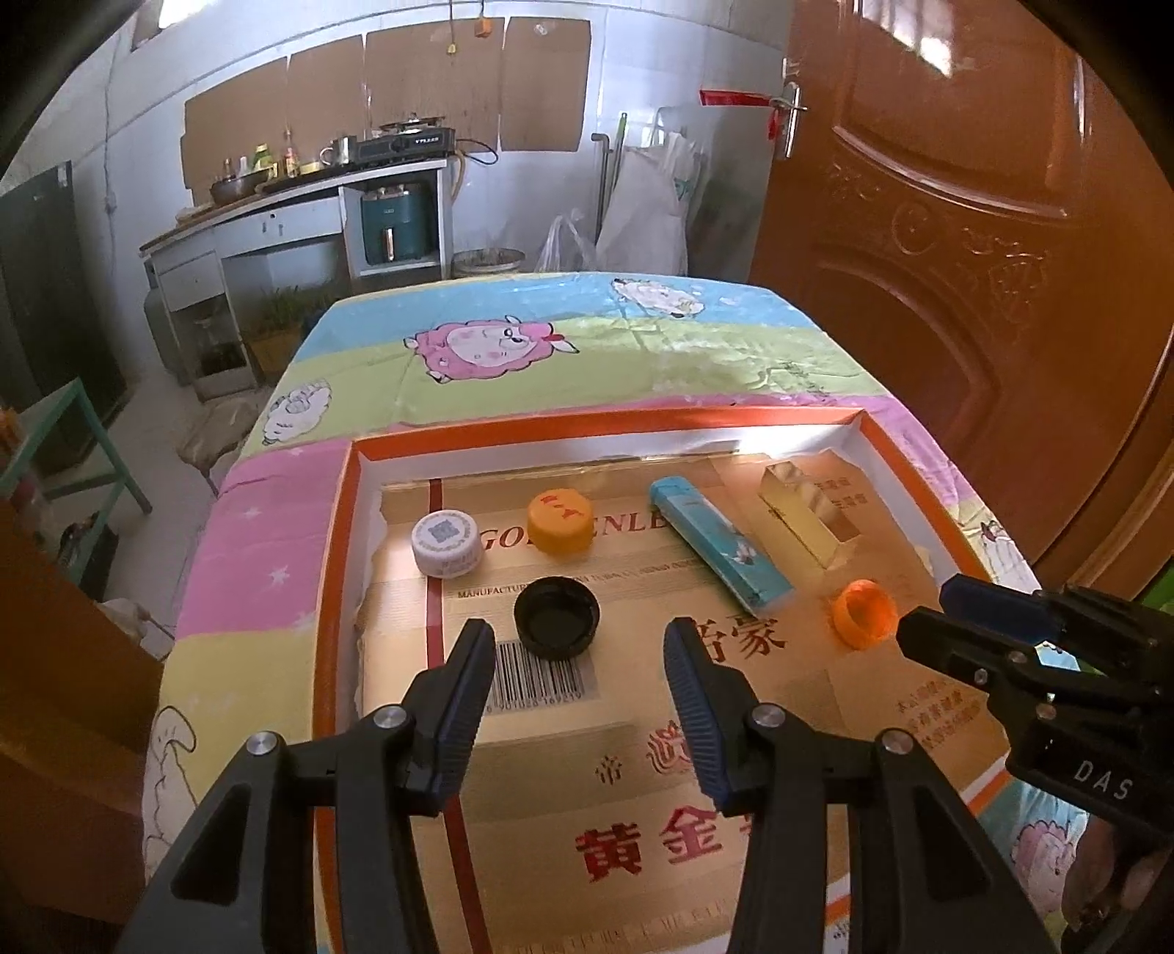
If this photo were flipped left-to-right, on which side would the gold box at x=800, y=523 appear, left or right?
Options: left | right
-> left
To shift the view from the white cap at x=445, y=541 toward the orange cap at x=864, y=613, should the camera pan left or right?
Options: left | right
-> right
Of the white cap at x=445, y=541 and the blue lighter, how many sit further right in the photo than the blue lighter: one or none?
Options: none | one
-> none
